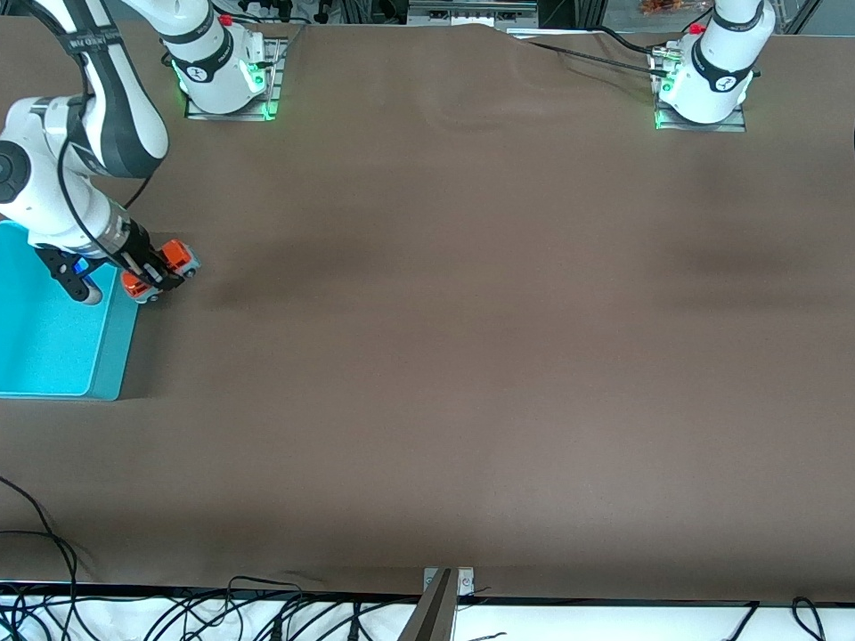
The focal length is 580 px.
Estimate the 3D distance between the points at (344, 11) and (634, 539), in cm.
198.5
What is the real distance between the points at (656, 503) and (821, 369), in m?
0.41
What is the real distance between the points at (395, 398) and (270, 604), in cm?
39.4
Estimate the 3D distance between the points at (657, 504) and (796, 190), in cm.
71.3
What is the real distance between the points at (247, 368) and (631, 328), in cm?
72.2
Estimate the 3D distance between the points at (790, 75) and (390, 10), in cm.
156.0
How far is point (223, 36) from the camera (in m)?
1.14
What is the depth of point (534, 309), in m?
1.11
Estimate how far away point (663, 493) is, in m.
1.00
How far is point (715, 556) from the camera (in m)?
0.97
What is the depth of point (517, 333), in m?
1.10
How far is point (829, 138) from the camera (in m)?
1.23
